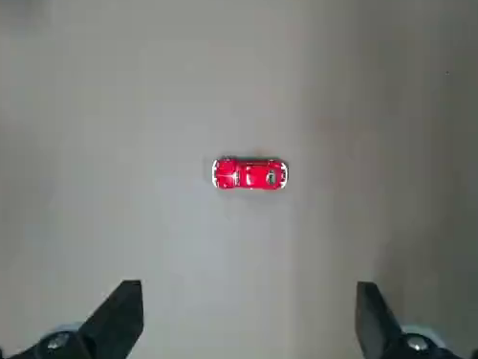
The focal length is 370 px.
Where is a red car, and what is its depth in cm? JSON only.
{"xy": [232, 172], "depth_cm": 57.0}
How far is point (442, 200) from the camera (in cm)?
59.6
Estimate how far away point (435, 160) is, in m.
0.588
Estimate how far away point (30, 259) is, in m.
0.613
